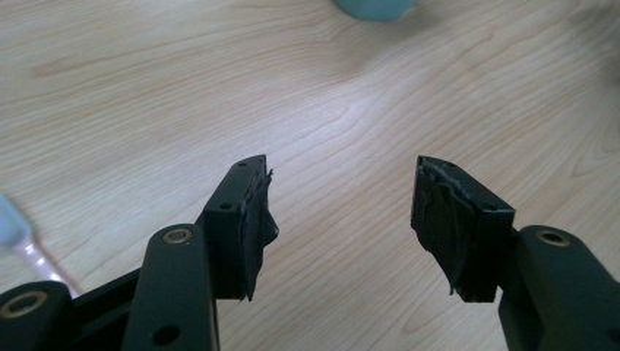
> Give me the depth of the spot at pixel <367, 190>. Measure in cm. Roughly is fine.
20
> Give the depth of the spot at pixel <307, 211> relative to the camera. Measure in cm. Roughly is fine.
18
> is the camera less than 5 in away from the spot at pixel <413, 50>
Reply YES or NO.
NO
